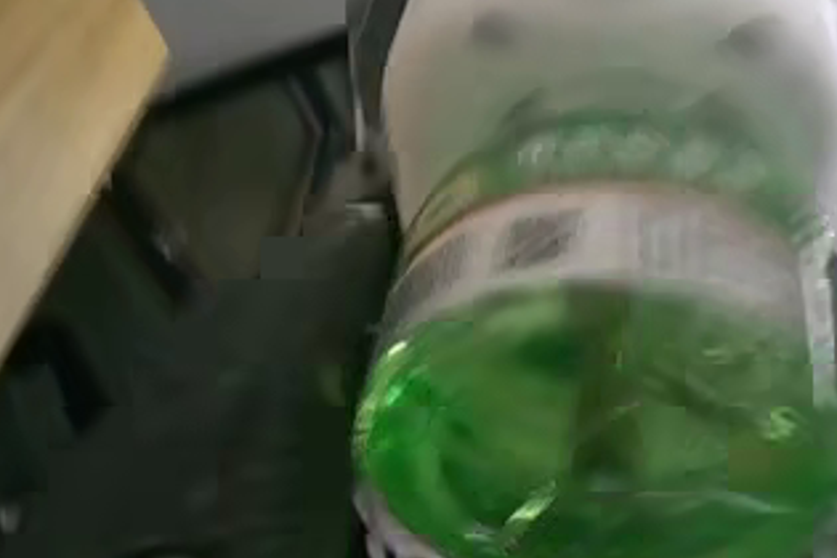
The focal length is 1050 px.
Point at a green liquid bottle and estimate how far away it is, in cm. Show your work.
Position in the image: (607, 415)
Edges: (375, 358), (835, 358)
Apparent size = 835 - 375 = 460 px
True size ~ 3.5 cm
Depth = focal length * true size / apparent size = 1050 * 3.5 / 460 = 8.0 cm
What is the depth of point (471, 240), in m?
0.080
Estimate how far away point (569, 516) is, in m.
0.086
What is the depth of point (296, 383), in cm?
7.1
